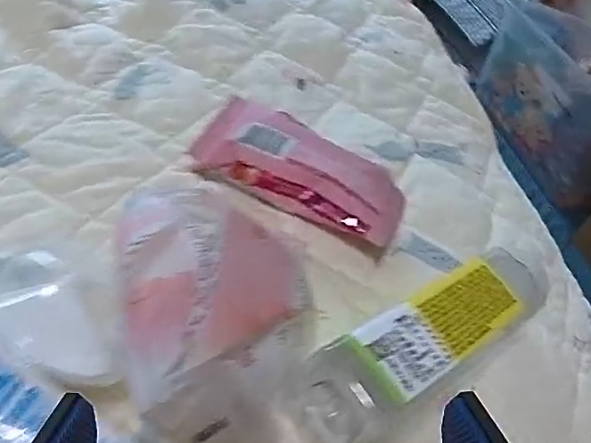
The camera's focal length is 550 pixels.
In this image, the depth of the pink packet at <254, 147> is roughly 31 cm.
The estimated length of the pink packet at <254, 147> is 13 cm.
